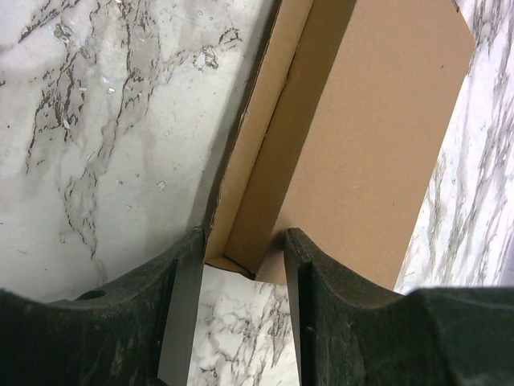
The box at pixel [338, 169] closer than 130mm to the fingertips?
yep
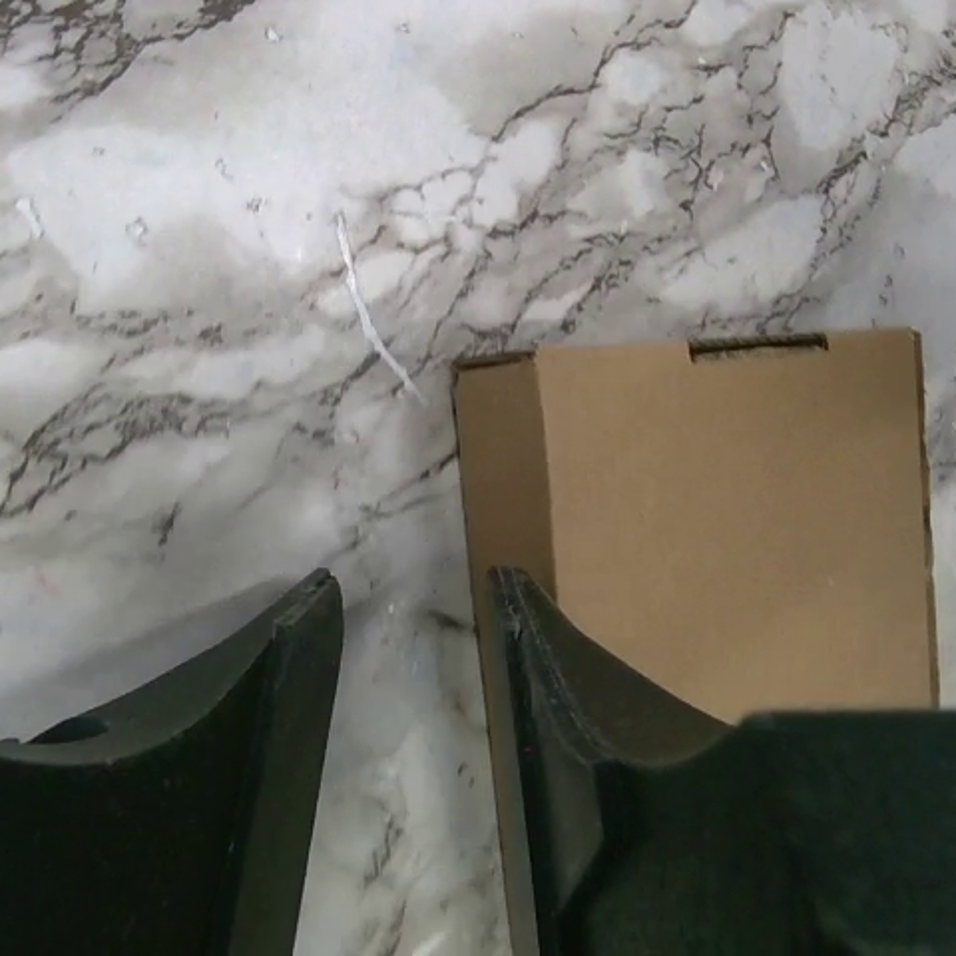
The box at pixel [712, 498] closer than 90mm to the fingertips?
yep
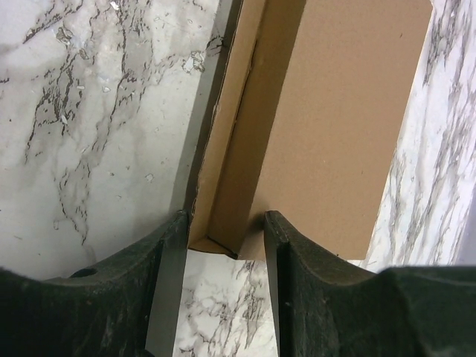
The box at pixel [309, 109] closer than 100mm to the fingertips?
yep
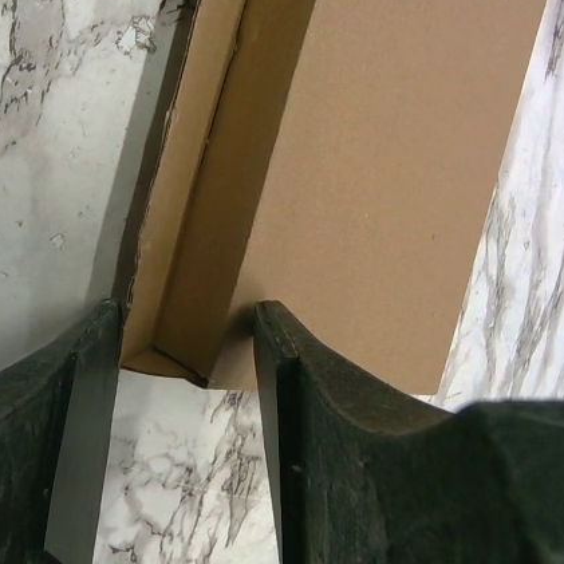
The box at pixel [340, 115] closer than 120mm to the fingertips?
yep
